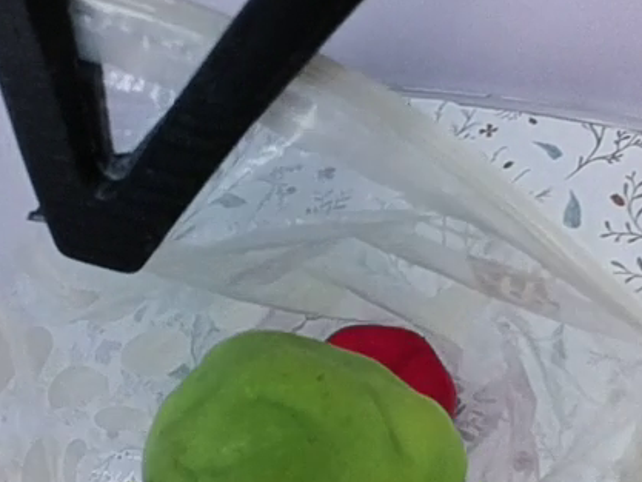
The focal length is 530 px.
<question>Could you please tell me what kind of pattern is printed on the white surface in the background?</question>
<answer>Leaves and small branches</answer>
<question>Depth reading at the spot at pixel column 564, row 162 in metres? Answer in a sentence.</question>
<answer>The image puts the spot at pixel column 564, row 162 at a depth of 0.338 meters.</answer>
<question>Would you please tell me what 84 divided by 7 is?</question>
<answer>12</answer>
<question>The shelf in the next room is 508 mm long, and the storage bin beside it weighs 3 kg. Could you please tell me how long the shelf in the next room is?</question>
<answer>508 mm</answer>
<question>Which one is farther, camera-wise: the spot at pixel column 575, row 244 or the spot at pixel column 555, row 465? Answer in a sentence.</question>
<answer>Comparing the spot at pixel column 575, row 244 with the spot at pixel column 555, row 465, the object at greater depth is the spot at pixel column 575, row 244.</answer>
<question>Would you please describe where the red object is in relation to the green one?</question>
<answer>The red object is next to the green one, partly hidden behind it.</answer>
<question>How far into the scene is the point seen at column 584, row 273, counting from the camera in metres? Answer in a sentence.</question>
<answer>From the lens, the point seen at column 584, row 273 is about 0.268 meters away.</answer>
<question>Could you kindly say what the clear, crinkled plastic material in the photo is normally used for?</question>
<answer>Wrapping or holding items</answer>
